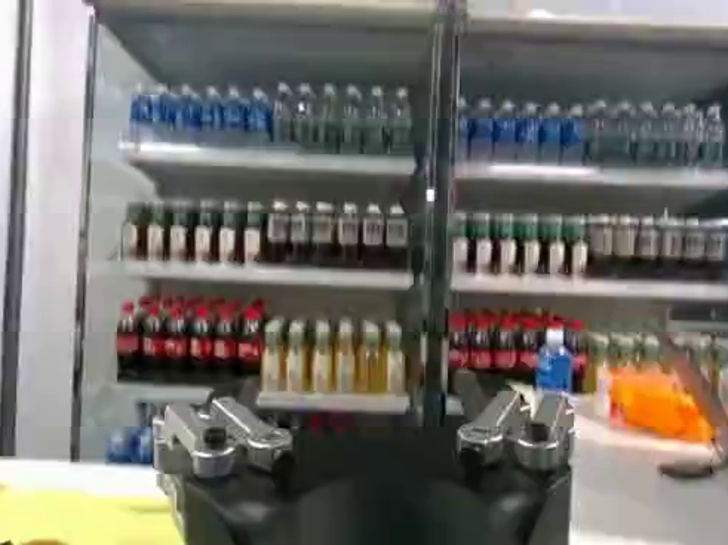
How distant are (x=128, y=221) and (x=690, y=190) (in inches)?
68.72

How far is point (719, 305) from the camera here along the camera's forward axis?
5.126 ft

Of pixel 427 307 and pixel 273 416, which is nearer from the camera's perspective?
pixel 427 307

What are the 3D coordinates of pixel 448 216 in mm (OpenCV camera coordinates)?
(228, -150, 1345)

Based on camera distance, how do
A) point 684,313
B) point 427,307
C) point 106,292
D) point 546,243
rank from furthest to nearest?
point 106,292, point 684,313, point 546,243, point 427,307

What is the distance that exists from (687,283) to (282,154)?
130.0 centimetres

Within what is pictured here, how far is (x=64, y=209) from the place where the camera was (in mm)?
1980

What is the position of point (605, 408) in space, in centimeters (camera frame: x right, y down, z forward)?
(56.1, 31.5, 114.7)

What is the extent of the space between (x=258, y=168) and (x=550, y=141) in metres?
0.905

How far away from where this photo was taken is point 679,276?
1537 millimetres

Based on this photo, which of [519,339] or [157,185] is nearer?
[519,339]

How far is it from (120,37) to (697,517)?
1789mm

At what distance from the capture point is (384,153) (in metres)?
1.525

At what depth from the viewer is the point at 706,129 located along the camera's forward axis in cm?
156.0

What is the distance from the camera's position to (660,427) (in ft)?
3.201

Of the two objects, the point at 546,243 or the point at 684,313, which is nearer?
the point at 546,243

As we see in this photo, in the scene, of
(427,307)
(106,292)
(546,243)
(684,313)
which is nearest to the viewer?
(427,307)

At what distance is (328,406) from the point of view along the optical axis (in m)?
1.380

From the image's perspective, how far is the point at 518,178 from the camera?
1.534 m

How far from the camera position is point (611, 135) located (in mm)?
1549

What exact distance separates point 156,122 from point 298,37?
0.503 m

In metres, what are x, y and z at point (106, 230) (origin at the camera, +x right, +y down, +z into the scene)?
(-1.003, -0.164, 1.872)

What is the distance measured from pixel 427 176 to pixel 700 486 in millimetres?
899
